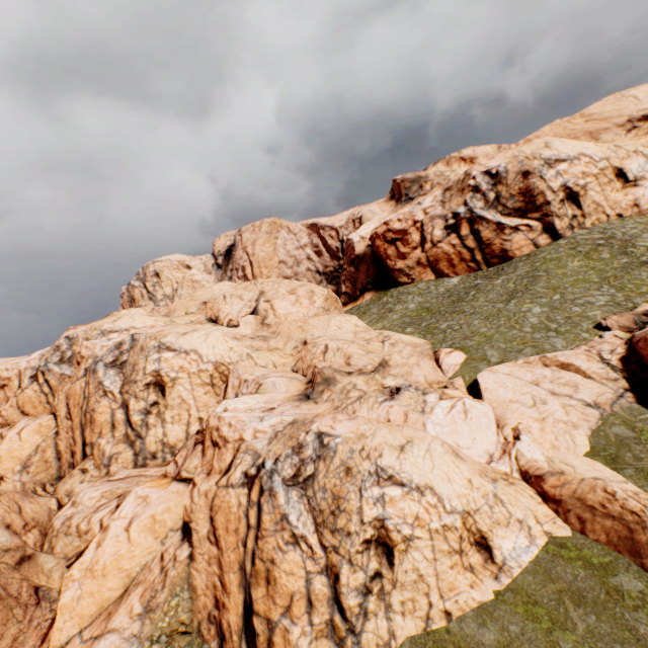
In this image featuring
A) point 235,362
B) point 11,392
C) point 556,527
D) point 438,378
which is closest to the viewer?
point 556,527

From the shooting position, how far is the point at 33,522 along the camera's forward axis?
68.5 feet

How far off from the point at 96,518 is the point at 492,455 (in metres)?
24.1

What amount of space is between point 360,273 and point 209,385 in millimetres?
37798

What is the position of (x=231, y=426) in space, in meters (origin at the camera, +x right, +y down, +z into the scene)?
(-5.49, 6.09, 19.19)

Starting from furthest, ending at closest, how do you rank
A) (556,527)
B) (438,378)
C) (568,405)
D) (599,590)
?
(438,378)
(568,405)
(556,527)
(599,590)

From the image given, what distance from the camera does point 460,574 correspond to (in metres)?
13.2

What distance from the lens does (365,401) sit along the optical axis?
2094cm

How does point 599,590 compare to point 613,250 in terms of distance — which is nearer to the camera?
point 599,590

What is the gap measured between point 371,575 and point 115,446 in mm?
27458

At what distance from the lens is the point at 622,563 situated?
12.3 meters

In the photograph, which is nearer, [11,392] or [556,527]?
[556,527]

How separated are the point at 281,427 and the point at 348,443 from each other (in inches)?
191

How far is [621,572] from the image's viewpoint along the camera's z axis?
475 inches

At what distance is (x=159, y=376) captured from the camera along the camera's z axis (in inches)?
1242

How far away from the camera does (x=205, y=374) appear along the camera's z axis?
31.8 metres

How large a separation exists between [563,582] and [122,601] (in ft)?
67.1

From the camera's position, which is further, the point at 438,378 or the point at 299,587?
the point at 438,378

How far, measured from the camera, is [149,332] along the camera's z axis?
35312 mm

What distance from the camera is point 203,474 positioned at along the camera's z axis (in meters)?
18.8

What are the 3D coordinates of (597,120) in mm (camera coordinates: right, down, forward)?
(45145, -33462, 53406)

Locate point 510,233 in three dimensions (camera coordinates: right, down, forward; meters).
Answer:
(24.97, -12.11, 43.31)

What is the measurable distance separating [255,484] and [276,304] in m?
36.5
